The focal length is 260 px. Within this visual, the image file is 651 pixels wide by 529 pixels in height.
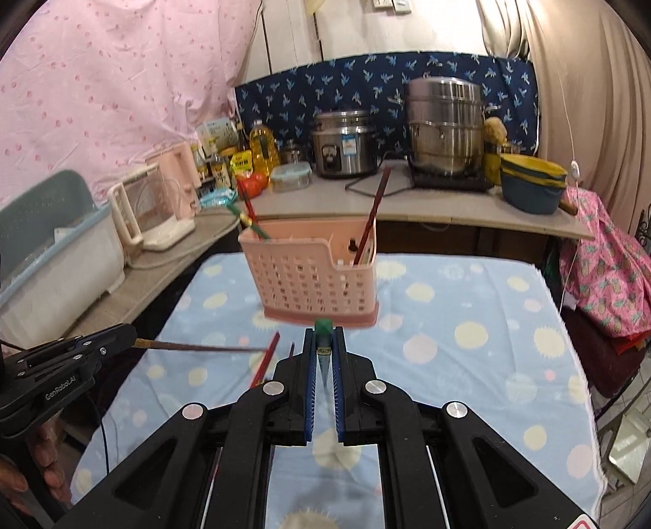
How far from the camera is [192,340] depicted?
0.390 meters

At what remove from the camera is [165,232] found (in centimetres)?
60.1

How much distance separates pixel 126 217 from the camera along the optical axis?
52.3cm

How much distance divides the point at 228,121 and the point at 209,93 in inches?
8.38

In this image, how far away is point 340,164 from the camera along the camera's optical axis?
89.6 cm

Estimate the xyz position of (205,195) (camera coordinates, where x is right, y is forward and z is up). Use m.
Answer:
(-0.463, 0.919, 0.270)

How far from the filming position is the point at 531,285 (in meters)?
0.379

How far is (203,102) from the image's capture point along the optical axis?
3.060ft

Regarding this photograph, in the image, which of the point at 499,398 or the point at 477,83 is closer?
the point at 499,398

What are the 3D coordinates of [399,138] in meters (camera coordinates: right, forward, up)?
(0.338, 1.062, 0.576)

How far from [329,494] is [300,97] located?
1.336 m

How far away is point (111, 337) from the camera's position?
0.451ft

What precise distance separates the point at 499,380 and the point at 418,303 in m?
0.182

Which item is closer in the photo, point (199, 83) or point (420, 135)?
point (420, 135)

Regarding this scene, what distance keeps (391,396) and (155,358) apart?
0.439 meters

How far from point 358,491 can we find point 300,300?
0.265 metres

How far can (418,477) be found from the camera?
40 millimetres

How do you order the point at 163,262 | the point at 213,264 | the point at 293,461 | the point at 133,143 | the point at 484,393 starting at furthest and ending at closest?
the point at 133,143 > the point at 213,264 > the point at 163,262 > the point at 484,393 > the point at 293,461

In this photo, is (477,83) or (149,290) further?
(477,83)

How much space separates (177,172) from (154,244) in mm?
255

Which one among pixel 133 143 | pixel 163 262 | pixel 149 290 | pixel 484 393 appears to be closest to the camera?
pixel 484 393

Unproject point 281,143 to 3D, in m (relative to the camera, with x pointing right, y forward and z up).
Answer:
(-0.230, 1.246, 0.627)

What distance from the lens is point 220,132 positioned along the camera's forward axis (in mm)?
1083
